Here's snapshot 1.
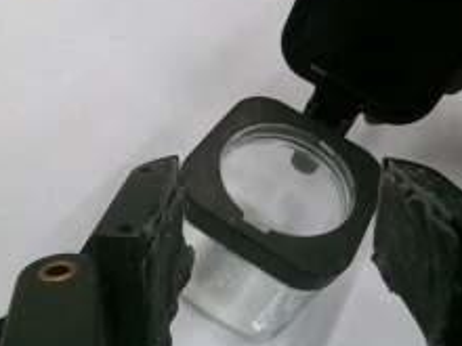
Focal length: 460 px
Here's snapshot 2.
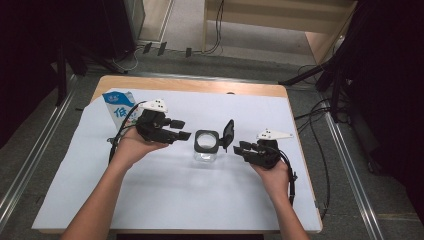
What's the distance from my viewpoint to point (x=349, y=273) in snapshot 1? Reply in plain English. Looks like 25.8 centimetres.
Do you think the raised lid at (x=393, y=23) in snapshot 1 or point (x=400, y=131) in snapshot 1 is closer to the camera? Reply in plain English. The raised lid at (x=393, y=23) in snapshot 1.
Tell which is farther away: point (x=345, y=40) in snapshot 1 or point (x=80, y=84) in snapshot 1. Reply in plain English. Point (x=80, y=84) in snapshot 1, I'd say.
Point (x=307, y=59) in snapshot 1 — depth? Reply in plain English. 20.9 centimetres from the camera.
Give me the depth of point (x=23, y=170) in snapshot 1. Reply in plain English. That's 25.4 centimetres.
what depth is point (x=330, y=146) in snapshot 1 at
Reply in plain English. Point (x=330, y=146) in snapshot 1 sits about 20.1 centimetres away.
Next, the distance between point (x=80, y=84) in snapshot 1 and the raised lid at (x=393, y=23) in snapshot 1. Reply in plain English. The distance is about 20.3 centimetres.
